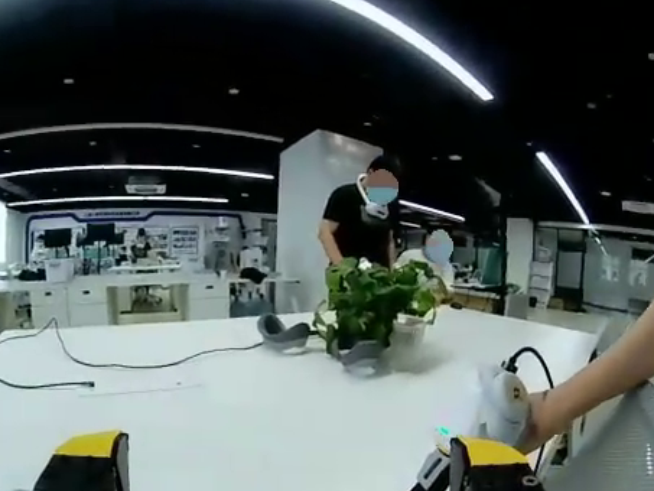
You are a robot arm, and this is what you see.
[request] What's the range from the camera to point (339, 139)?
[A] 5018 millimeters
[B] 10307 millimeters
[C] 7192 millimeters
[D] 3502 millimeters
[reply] [D] 3502 millimeters
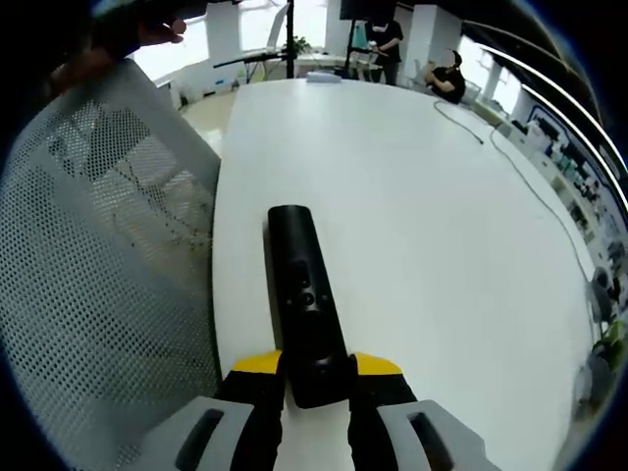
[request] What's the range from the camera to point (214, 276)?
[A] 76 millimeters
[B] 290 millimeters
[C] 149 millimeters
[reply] [C] 149 millimeters
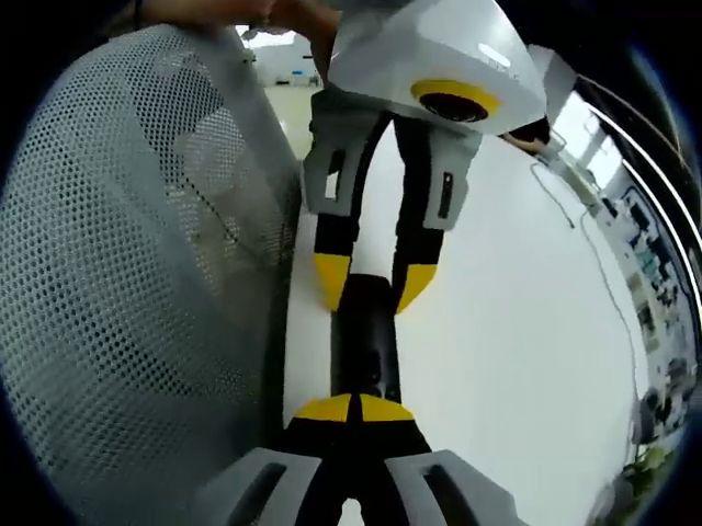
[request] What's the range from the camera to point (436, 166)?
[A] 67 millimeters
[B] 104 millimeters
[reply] [B] 104 millimeters
